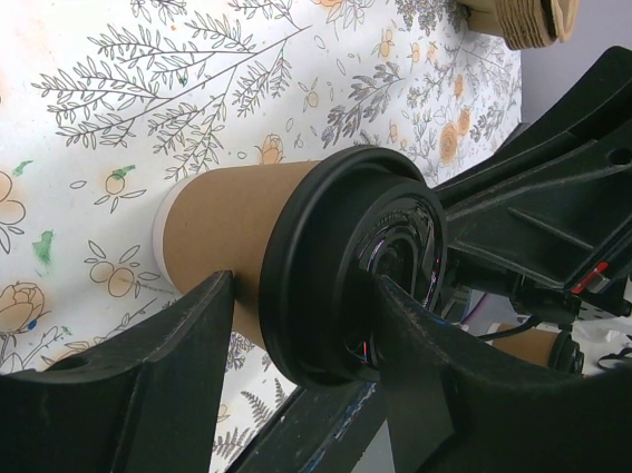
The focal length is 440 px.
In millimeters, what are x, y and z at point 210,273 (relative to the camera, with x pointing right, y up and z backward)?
(-39, -13, -159)

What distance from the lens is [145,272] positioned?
193 millimetres

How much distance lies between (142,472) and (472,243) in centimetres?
15.6

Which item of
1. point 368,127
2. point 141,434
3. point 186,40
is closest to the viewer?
point 141,434

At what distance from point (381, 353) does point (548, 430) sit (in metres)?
0.068

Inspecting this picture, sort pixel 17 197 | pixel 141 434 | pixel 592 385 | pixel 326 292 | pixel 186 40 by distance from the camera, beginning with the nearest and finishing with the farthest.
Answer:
pixel 592 385 < pixel 141 434 < pixel 326 292 < pixel 17 197 < pixel 186 40

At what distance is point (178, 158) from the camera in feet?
0.646

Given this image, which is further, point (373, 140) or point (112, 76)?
point (373, 140)

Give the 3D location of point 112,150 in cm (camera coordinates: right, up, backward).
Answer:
(-8.2, 3.4, -17.3)

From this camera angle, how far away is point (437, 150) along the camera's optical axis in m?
0.406

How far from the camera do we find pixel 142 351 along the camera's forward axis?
0.263 feet

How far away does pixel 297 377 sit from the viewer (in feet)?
0.453

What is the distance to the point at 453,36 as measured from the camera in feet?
1.296

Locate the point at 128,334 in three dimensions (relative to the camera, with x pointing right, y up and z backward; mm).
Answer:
(-39, -21, -91)

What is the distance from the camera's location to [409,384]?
81 mm

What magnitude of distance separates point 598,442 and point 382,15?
0.320 m

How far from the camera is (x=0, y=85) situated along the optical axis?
14.0 centimetres

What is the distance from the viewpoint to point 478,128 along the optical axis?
1.569ft

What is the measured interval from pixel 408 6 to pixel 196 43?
202 millimetres

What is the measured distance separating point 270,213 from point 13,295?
99mm

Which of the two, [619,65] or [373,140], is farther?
[373,140]

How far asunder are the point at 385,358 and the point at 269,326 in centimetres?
4.1
